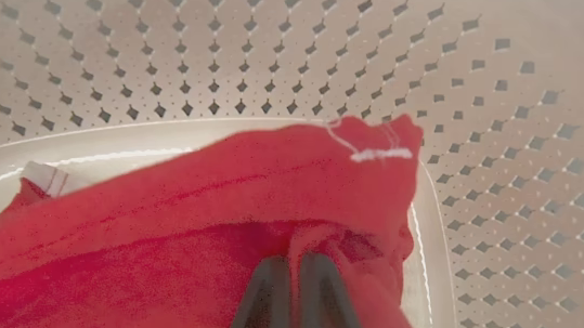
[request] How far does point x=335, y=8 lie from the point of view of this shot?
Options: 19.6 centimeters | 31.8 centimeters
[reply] 19.6 centimeters
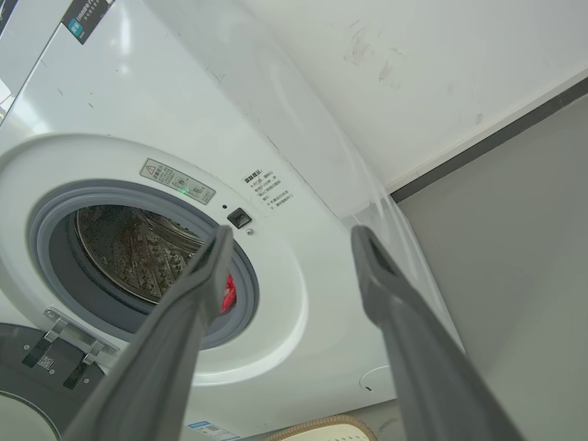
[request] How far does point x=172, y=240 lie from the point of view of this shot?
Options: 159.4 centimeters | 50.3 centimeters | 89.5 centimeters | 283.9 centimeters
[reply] 89.5 centimeters
